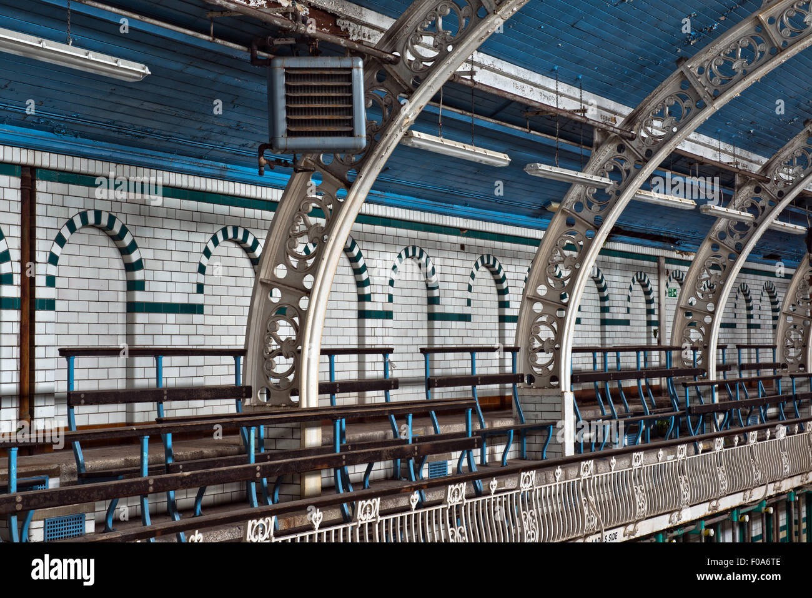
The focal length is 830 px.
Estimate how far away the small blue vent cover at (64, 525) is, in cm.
678.9
